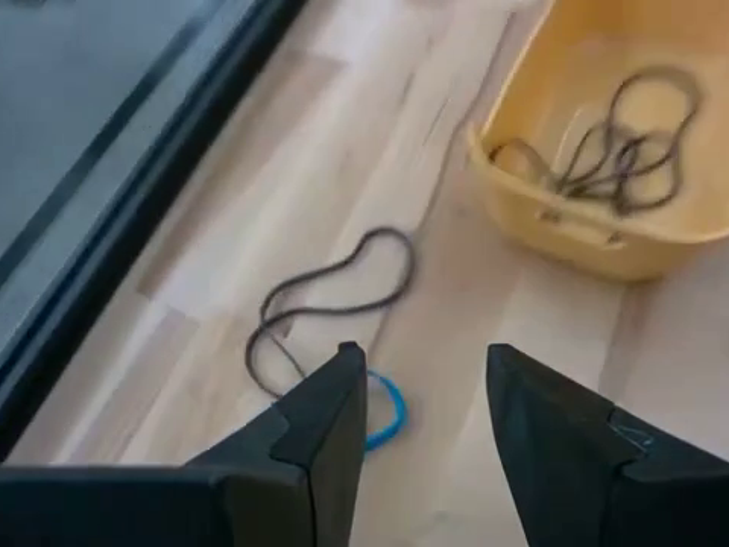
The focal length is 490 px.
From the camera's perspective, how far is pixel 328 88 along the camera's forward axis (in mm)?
285

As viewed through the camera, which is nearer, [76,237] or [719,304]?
[719,304]

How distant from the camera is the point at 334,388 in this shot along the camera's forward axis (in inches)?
3.23

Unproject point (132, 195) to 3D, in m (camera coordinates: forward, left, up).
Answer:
(0.257, 0.119, 0.040)

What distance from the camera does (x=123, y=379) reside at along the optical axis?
234mm

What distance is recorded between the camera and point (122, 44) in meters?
1.693

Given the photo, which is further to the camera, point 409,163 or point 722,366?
point 409,163

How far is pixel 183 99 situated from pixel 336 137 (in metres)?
0.090

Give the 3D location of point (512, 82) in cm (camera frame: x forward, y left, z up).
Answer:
(21.7, -6.6, 8.5)

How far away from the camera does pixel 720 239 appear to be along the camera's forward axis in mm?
150

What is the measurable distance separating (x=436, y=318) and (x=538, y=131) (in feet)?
0.354

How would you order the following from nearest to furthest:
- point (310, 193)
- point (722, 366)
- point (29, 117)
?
point (722, 366) < point (310, 193) < point (29, 117)

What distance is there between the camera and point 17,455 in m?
0.229

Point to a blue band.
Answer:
(383,411)

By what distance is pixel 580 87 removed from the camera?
0.813ft

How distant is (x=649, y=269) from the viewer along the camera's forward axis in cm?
18.8

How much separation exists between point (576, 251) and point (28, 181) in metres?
1.743

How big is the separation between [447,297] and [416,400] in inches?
1.89
